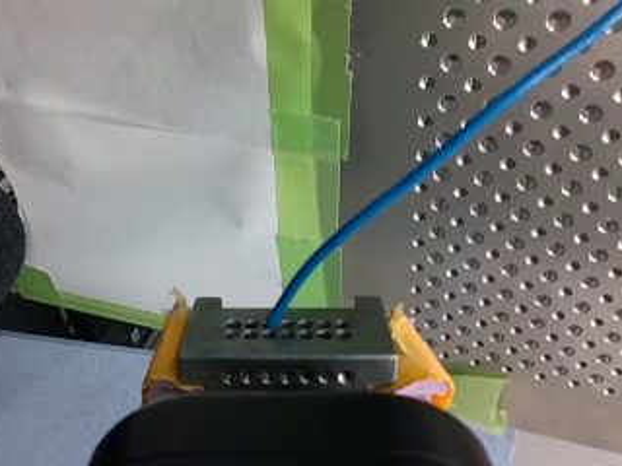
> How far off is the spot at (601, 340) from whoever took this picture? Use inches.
Approx. 13.7 inches
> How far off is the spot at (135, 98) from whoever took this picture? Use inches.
Approx. 13.8 inches
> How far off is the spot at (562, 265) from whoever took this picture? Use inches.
Approx. 12.7 inches
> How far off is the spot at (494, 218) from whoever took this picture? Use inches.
Approx. 12.4 inches
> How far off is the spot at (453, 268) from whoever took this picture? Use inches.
Approx. 13.7 inches
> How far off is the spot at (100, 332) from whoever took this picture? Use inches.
Approx. 22.5 inches
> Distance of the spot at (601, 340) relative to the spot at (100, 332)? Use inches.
Approx. 17.4 inches
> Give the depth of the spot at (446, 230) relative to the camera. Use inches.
Approx. 13.0 inches
